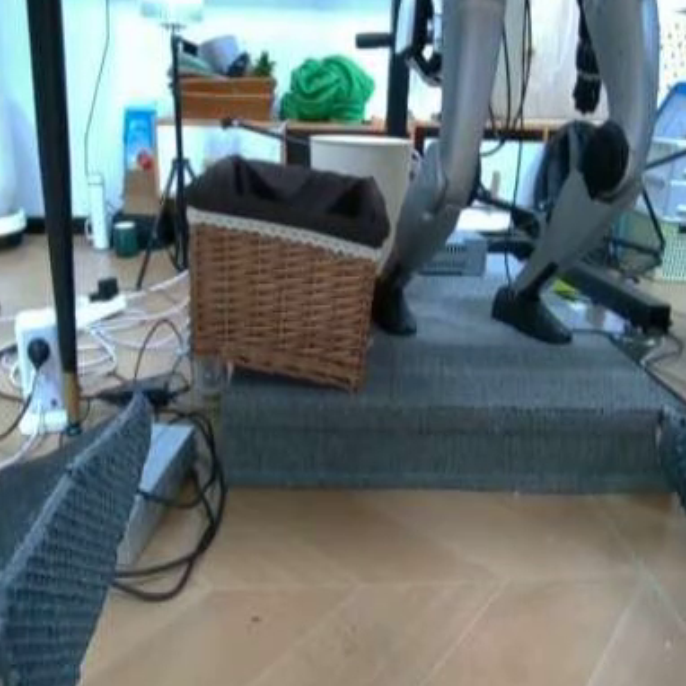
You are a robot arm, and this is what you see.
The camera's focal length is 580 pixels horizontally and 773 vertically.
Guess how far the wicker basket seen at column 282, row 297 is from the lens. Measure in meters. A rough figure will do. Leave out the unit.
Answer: 0.92
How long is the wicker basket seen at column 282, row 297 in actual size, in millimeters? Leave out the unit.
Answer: 288
